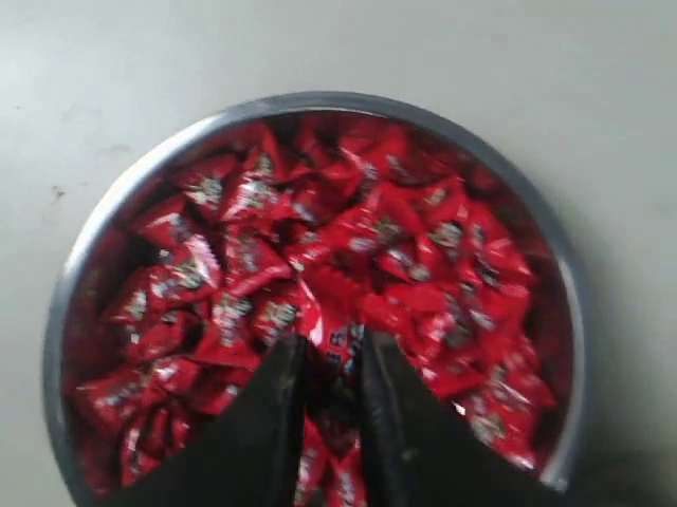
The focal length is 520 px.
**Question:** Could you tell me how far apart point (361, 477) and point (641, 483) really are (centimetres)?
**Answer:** 12.7 centimetres

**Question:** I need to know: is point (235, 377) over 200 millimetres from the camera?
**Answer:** yes

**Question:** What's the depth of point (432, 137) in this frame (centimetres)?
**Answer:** 21.8 centimetres

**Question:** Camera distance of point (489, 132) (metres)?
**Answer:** 0.251 metres

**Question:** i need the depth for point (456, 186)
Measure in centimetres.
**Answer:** 23.1 centimetres

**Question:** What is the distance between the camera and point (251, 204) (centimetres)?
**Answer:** 24.4 centimetres

